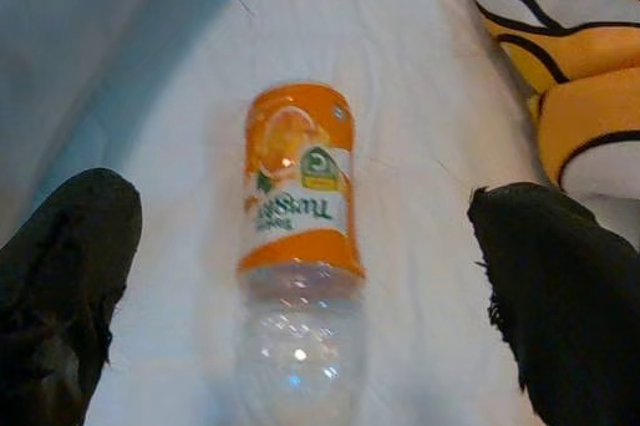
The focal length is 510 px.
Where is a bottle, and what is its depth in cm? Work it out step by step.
Location: (299, 270)
Opposite edges: (238, 269), (362, 269)
Size in the image = 362 - 238 = 124 px
Real size ~ 5.1 cm
Depth = focal length * real size / size in the image = 510 * 5.1 / 124 = 21.0 cm
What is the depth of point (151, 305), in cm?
22.7
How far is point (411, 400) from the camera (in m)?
0.217
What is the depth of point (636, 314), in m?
0.061
